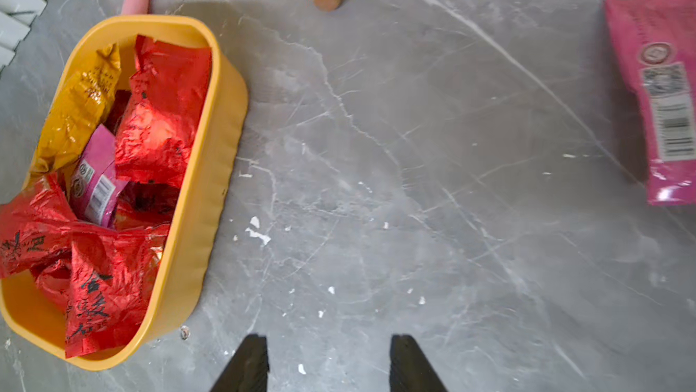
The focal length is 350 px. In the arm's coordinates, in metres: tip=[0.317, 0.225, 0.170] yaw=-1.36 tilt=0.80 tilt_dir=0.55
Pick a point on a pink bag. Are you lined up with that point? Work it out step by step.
Pink bag: pixel (681, 32)
Where the gripper would land if lowered straight down: (398, 298)
Offset right in the picture ≈ 0.171 m
Offset up in the picture ≈ 0.142 m
Picture right, in the arm's axes = (cos(yaw), sin(yaw)) = (cos(-1.36), sin(-1.36)) = (0.209, -0.978)
Picture up, in the arm's axes = (-sin(yaw), cos(yaw)) = (0.978, 0.209)
Move = offset right × picture right + offset up × picture up = 0.171 × (0.209, -0.978) + 0.142 × (0.978, 0.209) = (0.175, -0.138) m
Target = tip + move = (0.317, 0.225) + (0.175, -0.138) = (0.492, 0.087) m
Distance to move = √(0.175² + (-0.138)²) = 0.223 m
Lined up (within 0.02 m)? 0.223 ≥ 0.02, so no
